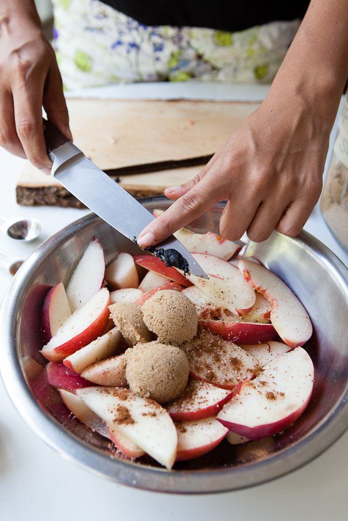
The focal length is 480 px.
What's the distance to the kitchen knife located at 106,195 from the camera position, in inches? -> 14.8
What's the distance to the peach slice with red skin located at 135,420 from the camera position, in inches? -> 11.6
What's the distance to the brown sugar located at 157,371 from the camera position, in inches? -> 11.9
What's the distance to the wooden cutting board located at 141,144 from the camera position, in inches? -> 22.4
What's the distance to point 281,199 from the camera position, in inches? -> 14.0
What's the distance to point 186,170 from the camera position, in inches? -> 21.4
